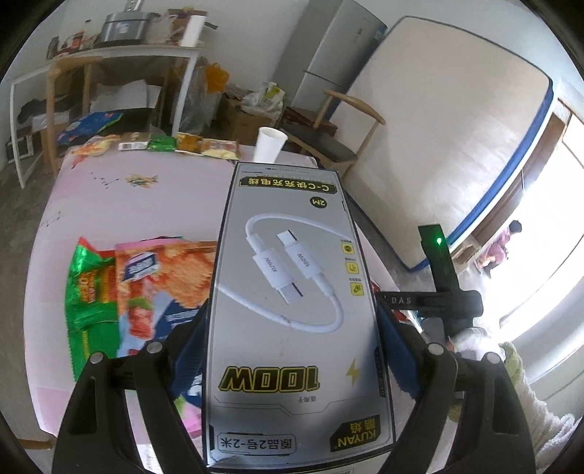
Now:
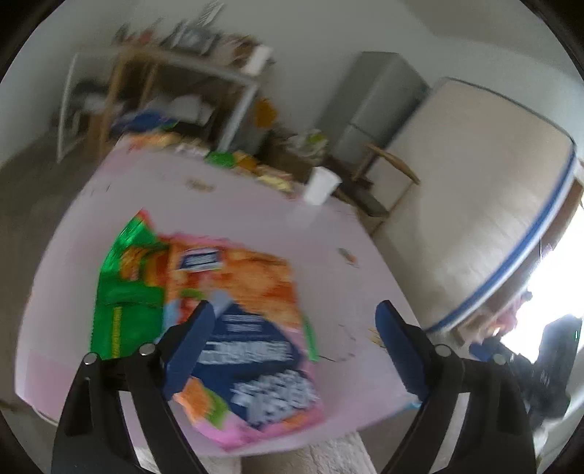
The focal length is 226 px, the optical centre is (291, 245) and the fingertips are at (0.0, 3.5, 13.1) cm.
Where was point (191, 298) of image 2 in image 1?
[136, 307]
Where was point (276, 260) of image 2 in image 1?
[210, 247]
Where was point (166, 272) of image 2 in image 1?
[116, 285]
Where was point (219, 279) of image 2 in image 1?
[159, 281]
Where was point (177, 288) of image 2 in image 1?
[125, 300]
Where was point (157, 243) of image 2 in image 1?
[104, 260]
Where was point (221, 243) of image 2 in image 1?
[158, 243]
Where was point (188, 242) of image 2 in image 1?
[128, 252]
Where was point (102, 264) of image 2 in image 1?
[65, 295]
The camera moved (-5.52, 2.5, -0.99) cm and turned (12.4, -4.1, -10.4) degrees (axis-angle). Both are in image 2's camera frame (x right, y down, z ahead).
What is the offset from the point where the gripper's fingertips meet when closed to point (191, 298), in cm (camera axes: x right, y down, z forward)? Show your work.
Same point in image 1: (136, 307)
Lens distortion: too large to triangulate
Depth by eye ≈ 19.0 cm
Right of the camera ≈ -9.3 cm
Down from the camera ≈ 4.9 cm
From the fingertips = (right, down, depth) - fingertips = (-9.3, 4.9, 19.0) - (0.0, 3.5, 13.1) = (-9.3, 1.4, 5.9) cm
Between the fingers? no
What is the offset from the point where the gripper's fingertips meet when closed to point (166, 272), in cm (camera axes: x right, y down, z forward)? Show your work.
Same point in image 1: (116, 285)
Lens distortion: too large to triangulate
Depth by eye ≈ 20.3 cm
Right of the camera ≈ -12.8 cm
Down from the camera ≈ 2.7 cm
From the fingertips = (right, down, depth) - fingertips = (-12.8, 2.7, 20.3) - (0.0, 3.5, 13.1) = (-12.8, -0.8, 7.2) cm
Between the fingers? no
